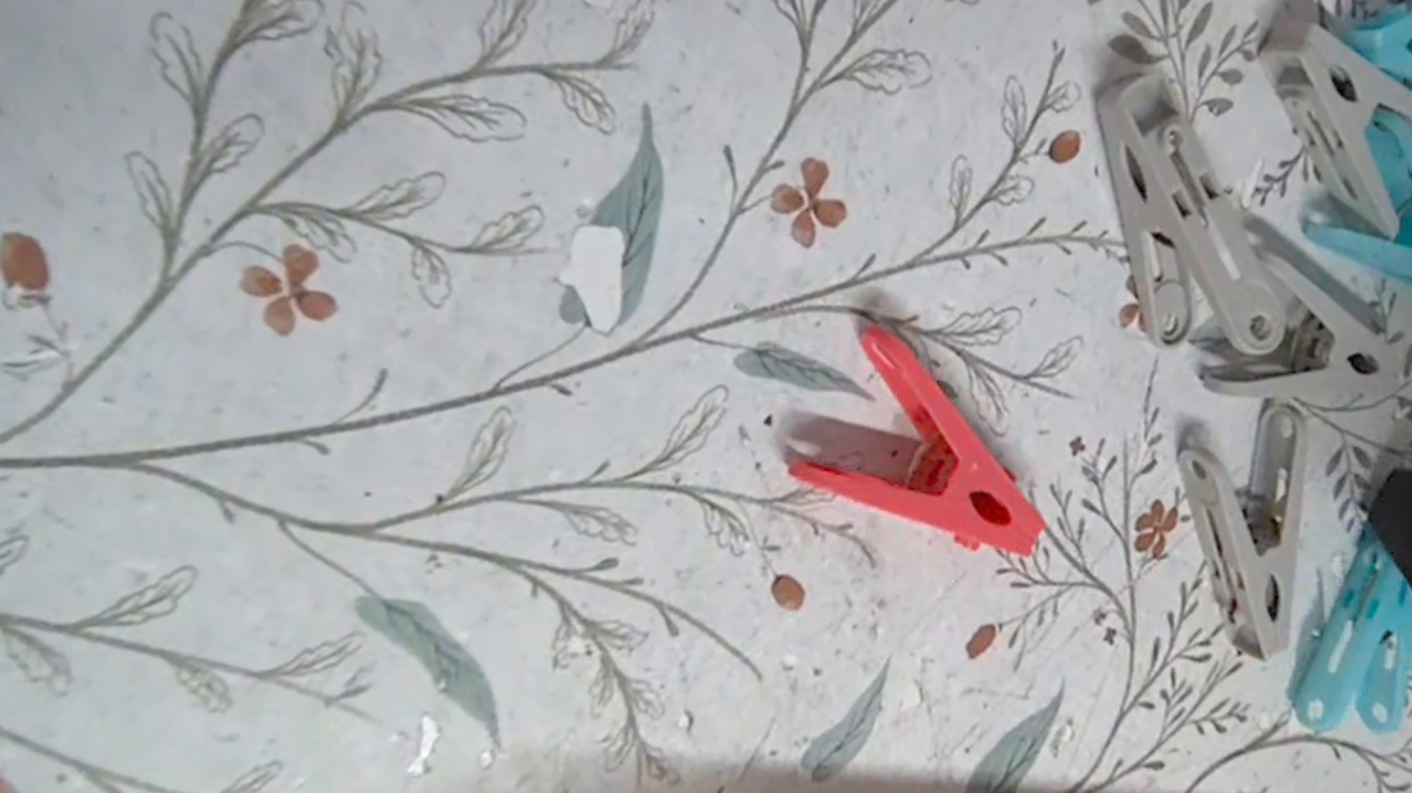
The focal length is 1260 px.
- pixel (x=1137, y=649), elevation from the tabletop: 0mm
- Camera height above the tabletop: 203mm
